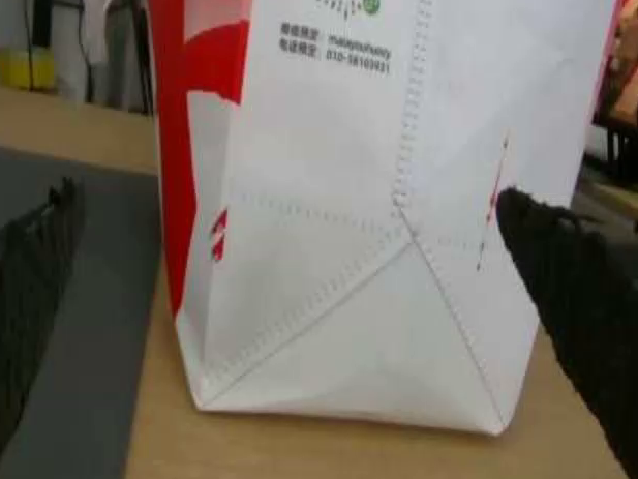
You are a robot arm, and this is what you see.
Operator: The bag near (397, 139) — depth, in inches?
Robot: 10.2 inches.
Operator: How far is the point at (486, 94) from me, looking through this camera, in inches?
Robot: 10.5 inches.
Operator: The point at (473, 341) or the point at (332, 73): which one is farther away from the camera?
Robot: The point at (473, 341).
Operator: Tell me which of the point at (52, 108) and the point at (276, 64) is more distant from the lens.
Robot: The point at (52, 108).
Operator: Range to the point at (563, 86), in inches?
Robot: 10.9 inches.
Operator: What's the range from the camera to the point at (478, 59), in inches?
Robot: 10.3 inches.
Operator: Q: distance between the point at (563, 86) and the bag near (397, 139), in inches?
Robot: 3.6 inches.
